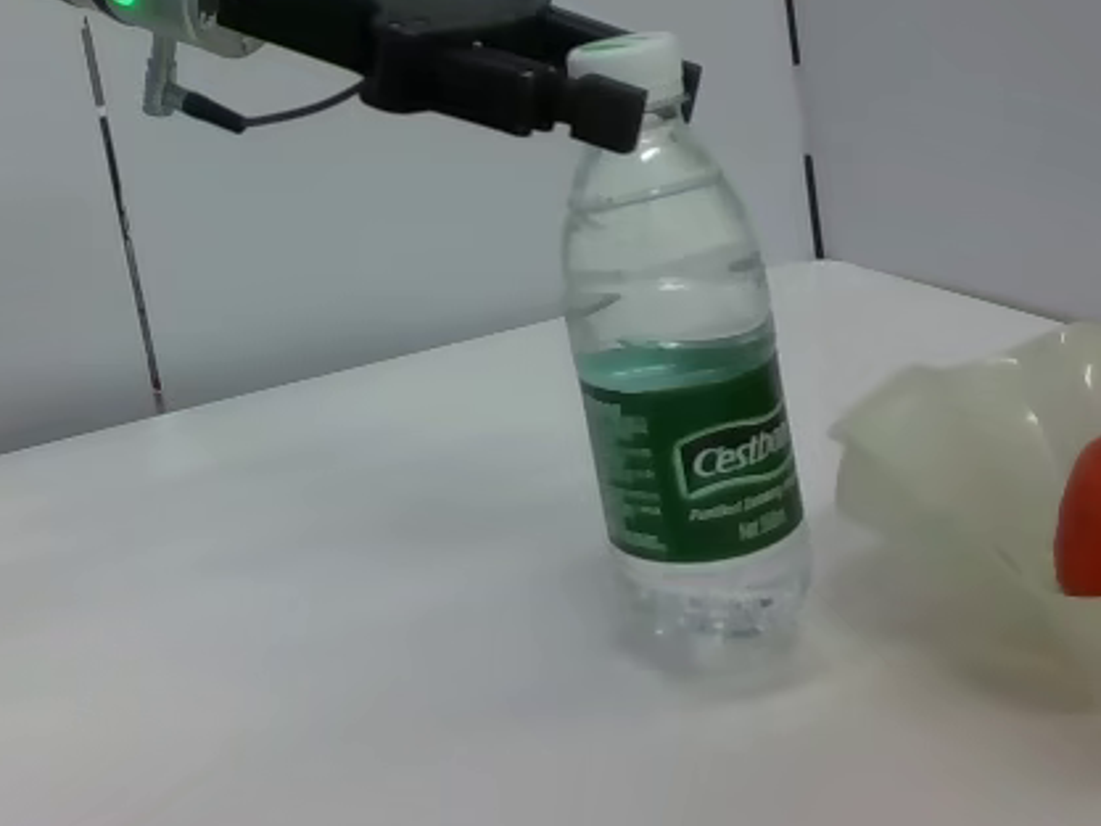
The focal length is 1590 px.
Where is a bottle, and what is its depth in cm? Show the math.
Pixel: (666, 291)
Edge pixels: (616, 40), (735, 657)
Span in the image = sqrt((735 - 616)**2 + (657 - 40)**2) = 628 px
Real span ~ 20.4 cm
Distance = focal length * real span / span in the image = 1590 * 20.4 / 628 = 51.6 cm
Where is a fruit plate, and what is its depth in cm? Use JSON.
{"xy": [959, 455], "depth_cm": 55.1}
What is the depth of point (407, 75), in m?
0.466
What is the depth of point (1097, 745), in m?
0.431
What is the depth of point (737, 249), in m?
0.476
